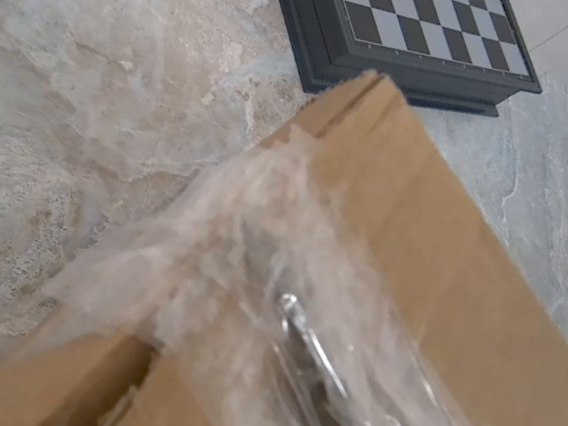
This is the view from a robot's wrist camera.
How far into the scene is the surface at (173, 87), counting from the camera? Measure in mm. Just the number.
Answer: 306
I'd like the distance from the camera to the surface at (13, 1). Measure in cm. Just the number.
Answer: 25.2
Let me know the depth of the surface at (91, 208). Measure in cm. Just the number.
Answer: 24.1
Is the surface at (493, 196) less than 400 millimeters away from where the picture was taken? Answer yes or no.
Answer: no
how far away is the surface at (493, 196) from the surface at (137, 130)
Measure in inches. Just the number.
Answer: 13.5
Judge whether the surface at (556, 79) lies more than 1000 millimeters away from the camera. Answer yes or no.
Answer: no
